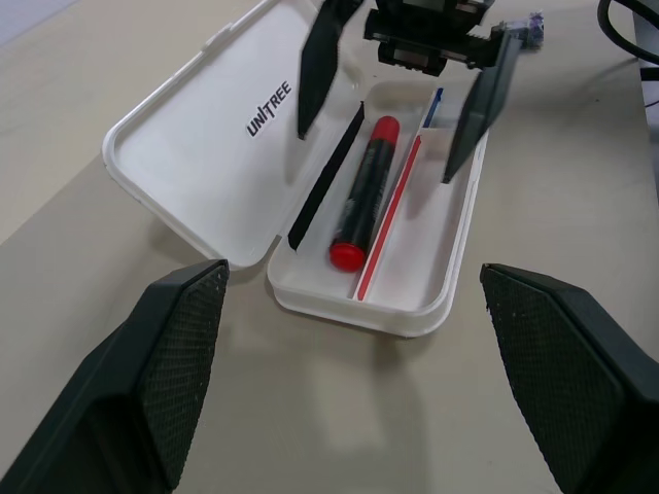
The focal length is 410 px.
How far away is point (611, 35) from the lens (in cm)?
30.6

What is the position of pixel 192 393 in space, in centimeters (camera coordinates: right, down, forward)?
(-2.6, 2.7, 7.6)

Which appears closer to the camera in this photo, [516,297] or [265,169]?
[516,297]

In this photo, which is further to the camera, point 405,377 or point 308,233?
point 308,233

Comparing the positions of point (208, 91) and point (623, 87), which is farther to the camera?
point (623, 87)

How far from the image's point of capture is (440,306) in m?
0.176

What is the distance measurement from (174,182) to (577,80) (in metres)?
0.283

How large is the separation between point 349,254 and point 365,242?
0.012 meters

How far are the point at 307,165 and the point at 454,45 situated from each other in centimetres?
10.4

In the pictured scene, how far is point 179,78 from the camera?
0.597ft

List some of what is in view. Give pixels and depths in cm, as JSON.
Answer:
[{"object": "red marker", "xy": [366, 191], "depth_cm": 22.5}]

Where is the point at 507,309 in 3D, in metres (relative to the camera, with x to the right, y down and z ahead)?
(0.040, 0.014, 0.091)

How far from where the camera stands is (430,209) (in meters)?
0.225

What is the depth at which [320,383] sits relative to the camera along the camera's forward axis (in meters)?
0.181

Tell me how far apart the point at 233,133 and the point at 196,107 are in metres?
0.023

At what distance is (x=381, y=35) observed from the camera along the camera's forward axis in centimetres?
23.0

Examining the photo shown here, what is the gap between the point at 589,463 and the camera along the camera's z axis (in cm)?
6.3

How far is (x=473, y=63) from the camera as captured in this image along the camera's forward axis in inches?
8.18
